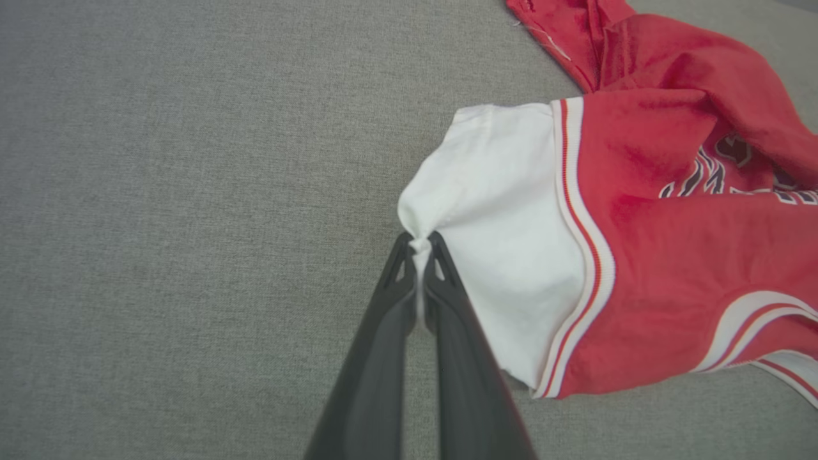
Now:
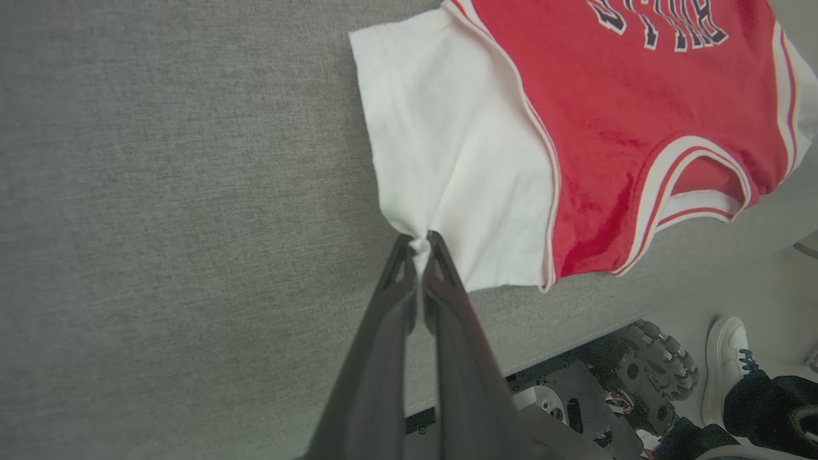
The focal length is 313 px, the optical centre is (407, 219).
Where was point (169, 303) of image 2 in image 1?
[302, 391]
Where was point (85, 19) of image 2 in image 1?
[307, 178]
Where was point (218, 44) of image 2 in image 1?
[384, 203]
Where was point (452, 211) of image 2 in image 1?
[549, 365]
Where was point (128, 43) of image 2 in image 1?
[329, 197]
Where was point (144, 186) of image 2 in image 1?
[313, 296]
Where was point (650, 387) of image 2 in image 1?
out of view
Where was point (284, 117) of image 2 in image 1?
hidden
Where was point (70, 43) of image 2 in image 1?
[294, 192]
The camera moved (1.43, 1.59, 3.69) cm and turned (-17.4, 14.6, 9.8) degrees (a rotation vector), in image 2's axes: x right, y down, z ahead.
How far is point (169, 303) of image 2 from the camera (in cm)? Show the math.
Match in image 1: (302, 391)
Lens distortion: small
Corrected for the turn = (302, 391) rotated by (17.4, -14.6, -9.8) degrees = (247, 315)
Shift in x = 247 − 169 = 78 px
Pixels from centre = 247 − 407 = -160 px
Depth = (focal length × move right − pixels from centre × move ahead) / shift = (313 × 1.43 − (-160) × 3.69) / 78 = (447.59 − (-590.4)) / 78 = 1037.99 / 78 = 13.3 cm
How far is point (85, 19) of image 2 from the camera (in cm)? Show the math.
Match in image 1: (307, 178)
Lens distortion: too large to triangulate
Estimated depth ≈ 11.0 cm
